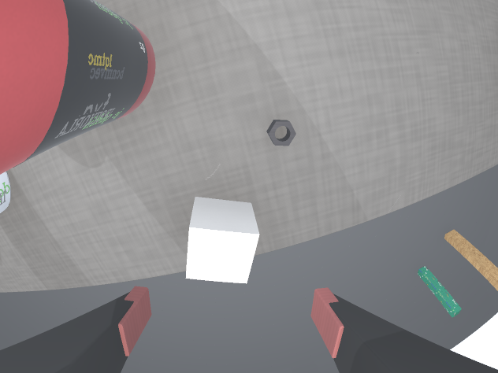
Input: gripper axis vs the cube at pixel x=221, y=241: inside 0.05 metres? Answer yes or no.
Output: yes
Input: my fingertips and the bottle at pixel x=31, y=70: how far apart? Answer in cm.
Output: I estimate 10.5 centimetres.
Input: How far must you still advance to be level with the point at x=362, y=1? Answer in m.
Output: 0.014 metres.
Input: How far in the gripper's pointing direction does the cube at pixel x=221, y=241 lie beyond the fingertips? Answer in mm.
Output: 21 millimetres ahead.
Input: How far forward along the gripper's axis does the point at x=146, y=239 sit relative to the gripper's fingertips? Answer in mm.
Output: 57 millimetres along the approach axis.
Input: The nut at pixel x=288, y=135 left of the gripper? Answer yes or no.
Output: no
